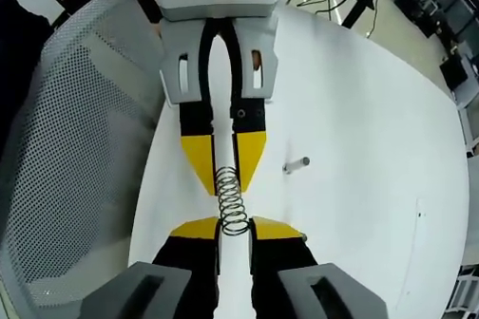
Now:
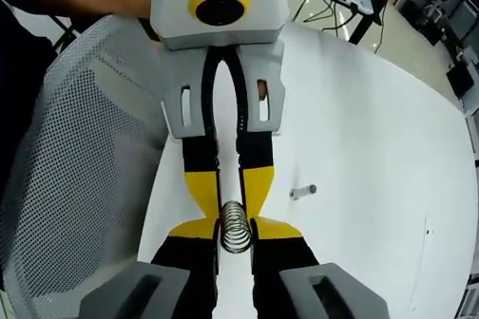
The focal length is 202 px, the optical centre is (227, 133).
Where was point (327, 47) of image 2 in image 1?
[320, 29]
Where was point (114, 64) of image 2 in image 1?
[108, 41]
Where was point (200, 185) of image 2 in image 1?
[195, 151]
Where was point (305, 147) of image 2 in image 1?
[298, 125]
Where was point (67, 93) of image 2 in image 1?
[61, 70]
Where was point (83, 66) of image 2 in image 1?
[77, 44]
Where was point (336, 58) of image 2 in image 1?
[329, 40]
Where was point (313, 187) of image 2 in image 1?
[306, 159]
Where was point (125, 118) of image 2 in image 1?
[119, 95]
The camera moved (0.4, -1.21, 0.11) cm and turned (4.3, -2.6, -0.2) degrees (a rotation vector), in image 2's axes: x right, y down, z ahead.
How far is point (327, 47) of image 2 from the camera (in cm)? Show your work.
Match in image 1: (320, 29)
Lens distortion: too large to triangulate
Depth ≈ 41.6 cm
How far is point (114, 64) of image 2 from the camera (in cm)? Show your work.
Match in image 1: (108, 41)
Lens distortion: too large to triangulate
Depth ≈ 21.0 cm
